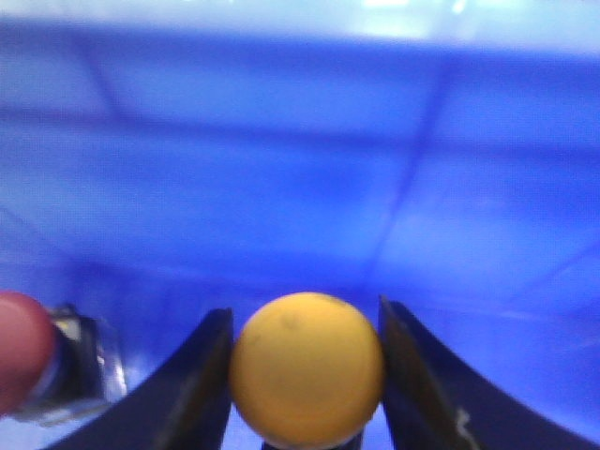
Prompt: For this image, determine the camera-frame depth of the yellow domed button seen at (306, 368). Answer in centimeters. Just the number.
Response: 9.6

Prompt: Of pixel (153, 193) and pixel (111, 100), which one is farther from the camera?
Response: pixel (153, 193)

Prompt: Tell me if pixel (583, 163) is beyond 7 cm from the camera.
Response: yes

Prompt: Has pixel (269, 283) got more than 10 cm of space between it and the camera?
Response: yes

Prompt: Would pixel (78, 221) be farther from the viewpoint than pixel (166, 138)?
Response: yes

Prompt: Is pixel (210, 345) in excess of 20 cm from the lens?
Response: no

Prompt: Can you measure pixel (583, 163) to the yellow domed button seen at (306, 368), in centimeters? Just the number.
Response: 6.9

